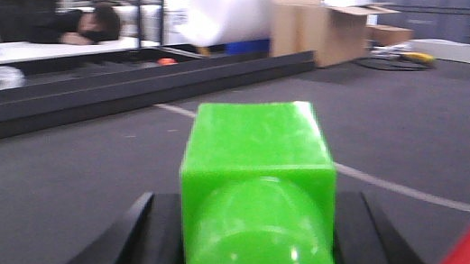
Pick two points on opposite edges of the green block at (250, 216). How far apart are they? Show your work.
Actual span ~ 3.3 cm
Edge pixels: (182, 218), (334, 215)
Apparent span = sqrt((334 - 182)**2 + (218 - 215)**2) = 152 px
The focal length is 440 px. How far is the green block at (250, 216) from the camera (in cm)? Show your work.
Depth = focal length * actual span / apparent span = 440 * 3.3 / 152 = 9.6 cm
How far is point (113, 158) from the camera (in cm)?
89.3
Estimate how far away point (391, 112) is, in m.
1.25
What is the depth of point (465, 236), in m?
0.63
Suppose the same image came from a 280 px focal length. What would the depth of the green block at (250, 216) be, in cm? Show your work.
Depth = focal length * actual span / apparent span = 280 * 3.3 / 152 = 6.1 cm
